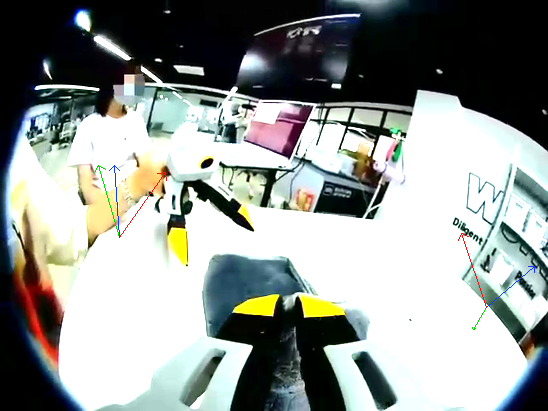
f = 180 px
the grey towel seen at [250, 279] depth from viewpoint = 25.6 cm.
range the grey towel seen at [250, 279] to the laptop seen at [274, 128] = 60.5 cm.
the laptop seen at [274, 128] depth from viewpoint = 67.2 cm.
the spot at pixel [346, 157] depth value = 226.4 cm.
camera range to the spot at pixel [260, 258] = 30.3 cm.
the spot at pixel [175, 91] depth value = 400.8 cm.
